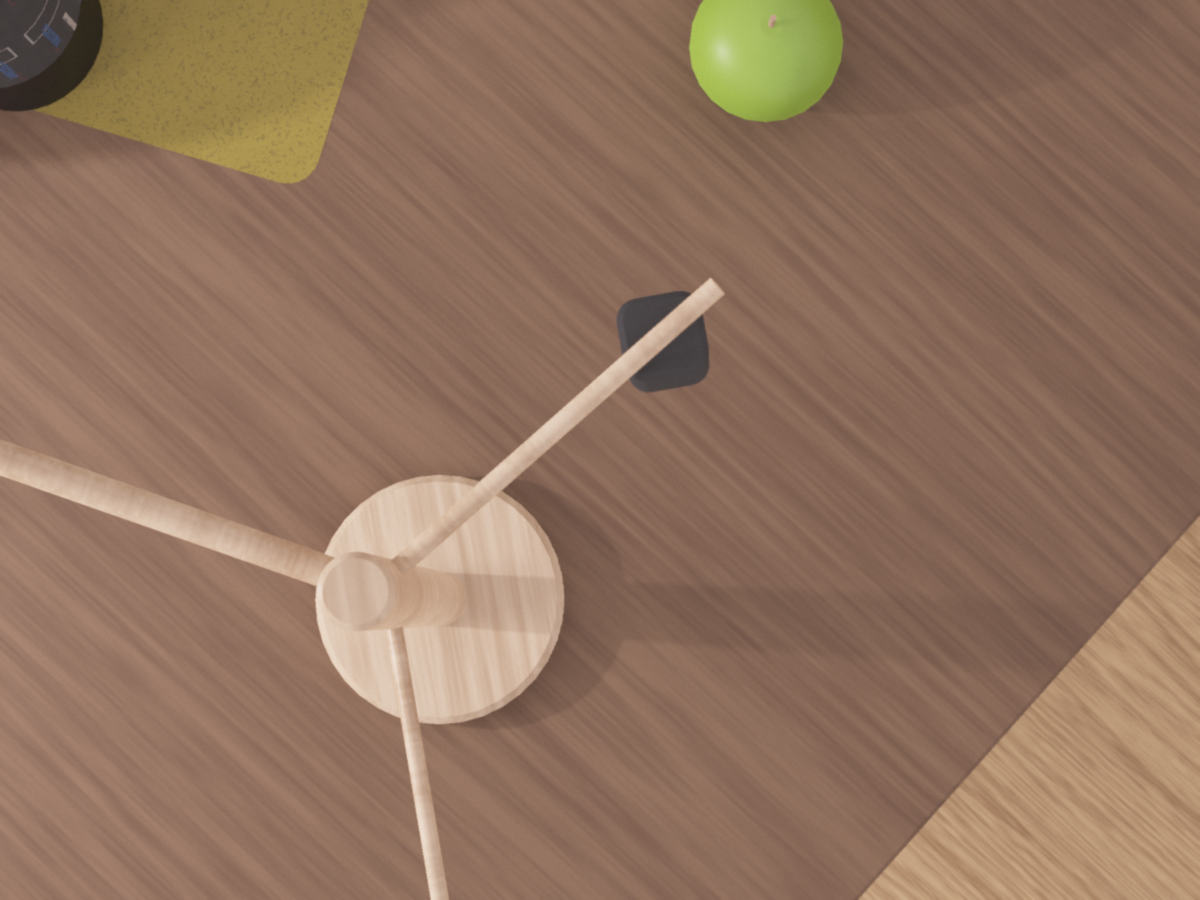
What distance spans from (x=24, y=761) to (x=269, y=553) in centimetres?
27.6

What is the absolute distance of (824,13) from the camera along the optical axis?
862mm

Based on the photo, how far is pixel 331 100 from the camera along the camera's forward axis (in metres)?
0.912

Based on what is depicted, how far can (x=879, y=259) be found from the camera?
905 mm

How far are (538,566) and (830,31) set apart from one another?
0.256m

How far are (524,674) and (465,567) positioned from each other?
0.052 m

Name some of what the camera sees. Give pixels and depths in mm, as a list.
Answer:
- plug [676,355]: 610 mm

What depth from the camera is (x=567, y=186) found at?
90.9 cm

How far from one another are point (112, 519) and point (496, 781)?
0.201 meters

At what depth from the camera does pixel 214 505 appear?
89.8cm

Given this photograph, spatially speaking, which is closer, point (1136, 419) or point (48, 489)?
point (48, 489)

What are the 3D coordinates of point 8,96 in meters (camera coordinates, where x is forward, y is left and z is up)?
(0.887, 0.253, 0.151)

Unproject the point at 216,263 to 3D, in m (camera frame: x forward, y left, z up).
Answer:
(0.907, 0.168, 0.082)

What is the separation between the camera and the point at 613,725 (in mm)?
890

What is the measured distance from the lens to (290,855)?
886 mm

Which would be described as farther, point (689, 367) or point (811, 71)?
point (811, 71)

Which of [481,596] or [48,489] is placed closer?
[48,489]

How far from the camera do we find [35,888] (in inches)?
34.87
